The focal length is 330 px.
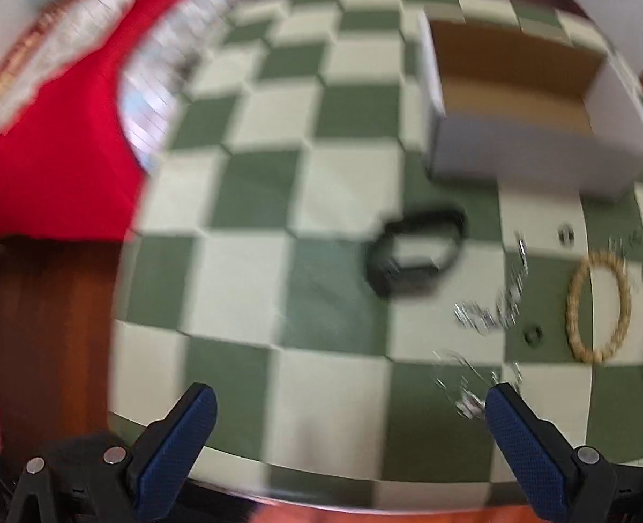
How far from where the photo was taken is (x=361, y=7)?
312 mm

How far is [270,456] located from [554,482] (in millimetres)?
181

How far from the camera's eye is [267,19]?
0.335 metres

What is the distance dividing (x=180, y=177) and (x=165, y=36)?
0.905 feet

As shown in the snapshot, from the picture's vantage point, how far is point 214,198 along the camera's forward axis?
0.255 metres

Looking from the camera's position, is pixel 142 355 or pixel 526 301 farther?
pixel 142 355

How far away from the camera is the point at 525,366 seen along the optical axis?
17.5cm

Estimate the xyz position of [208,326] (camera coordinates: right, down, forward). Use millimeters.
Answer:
(-82, 46, 224)

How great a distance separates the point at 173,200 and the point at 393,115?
19.9 cm

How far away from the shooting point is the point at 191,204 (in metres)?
0.259

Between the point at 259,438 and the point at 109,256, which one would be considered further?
the point at 109,256

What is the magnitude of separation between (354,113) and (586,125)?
22.2 cm

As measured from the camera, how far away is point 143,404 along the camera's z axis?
0.215 meters

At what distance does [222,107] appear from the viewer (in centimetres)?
28.9

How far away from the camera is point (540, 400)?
0.544ft

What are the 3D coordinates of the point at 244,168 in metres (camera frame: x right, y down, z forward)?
(-0.064, -0.076, 0.258)

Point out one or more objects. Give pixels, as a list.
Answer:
- bed (42, 162)
- band (417, 251)
- round wooden bead bracelet (598, 309)

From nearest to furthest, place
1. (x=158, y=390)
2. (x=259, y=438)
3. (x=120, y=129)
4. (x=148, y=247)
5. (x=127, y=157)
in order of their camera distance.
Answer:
(x=259, y=438)
(x=158, y=390)
(x=148, y=247)
(x=120, y=129)
(x=127, y=157)
